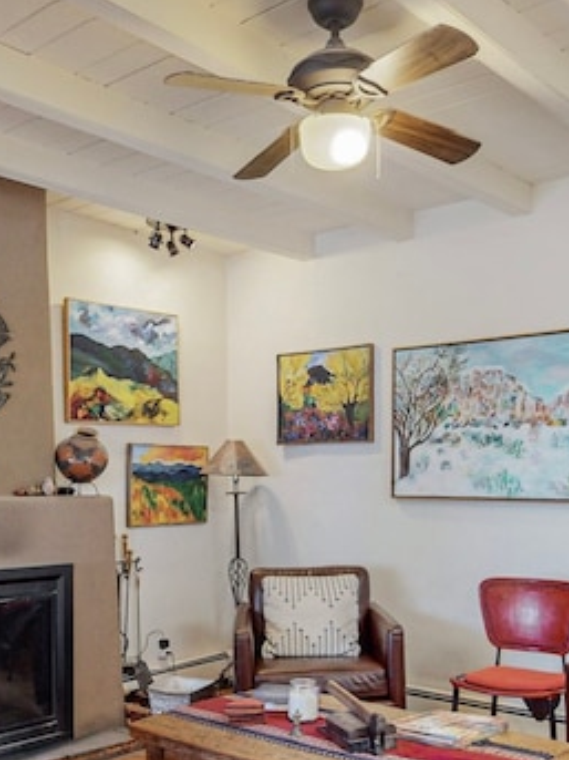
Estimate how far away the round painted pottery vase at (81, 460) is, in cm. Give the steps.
Edge pixels: (81, 429), (81, 485)
True span ~ 29.2 cm
Apparent span = 485 - 429 = 56 px
Focal length ~ 910 px
Distance = focal length * true span / apparent span = 910 * 29.2 / 56 = 474.5 cm
